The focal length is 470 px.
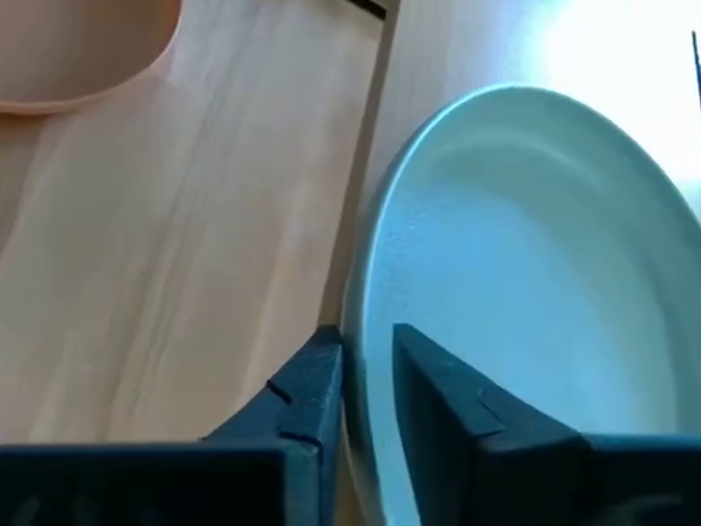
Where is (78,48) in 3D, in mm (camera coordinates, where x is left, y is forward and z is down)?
(158, 264, -124)

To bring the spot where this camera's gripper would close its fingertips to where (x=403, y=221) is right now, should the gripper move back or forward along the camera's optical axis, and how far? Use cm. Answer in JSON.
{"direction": "forward", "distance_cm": 2.8}

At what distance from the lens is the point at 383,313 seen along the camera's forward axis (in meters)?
0.127

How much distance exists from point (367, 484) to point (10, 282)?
21.0 centimetres

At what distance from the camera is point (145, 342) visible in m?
0.242

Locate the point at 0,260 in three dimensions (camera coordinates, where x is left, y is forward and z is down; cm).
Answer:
(17.0, 22.0, -0.1)

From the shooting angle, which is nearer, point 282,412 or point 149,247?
point 282,412

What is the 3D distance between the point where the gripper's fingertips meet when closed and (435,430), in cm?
3.4

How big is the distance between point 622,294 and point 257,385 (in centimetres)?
18.4

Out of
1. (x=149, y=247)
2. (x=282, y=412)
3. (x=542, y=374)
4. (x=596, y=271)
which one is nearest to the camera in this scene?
(x=282, y=412)

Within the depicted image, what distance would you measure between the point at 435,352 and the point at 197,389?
0.631ft

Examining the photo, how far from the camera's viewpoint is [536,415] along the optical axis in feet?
0.220

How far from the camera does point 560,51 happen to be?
0.225 metres

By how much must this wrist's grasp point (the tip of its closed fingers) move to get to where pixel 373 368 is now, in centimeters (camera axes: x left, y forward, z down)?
(0.0, 0.6, 0.7)

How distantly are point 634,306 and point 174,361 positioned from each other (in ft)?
0.707

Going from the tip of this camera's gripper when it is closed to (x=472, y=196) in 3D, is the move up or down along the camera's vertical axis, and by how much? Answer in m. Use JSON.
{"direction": "up", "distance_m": 0.040}

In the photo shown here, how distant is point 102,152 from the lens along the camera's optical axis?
10.11 inches

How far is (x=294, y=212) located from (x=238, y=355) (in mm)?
98

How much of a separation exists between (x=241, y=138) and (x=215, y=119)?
20 mm

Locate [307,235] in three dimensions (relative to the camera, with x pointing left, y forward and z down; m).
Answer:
(0.028, 0.305, -0.017)

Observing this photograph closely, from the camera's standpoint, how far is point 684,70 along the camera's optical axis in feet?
0.928

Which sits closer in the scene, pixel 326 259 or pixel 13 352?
pixel 13 352

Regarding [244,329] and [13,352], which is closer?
[13,352]

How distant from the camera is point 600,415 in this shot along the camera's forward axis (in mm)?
170

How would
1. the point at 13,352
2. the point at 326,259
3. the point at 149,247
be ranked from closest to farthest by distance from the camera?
the point at 13,352, the point at 149,247, the point at 326,259

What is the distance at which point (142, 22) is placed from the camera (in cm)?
27.9

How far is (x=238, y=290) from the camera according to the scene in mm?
274
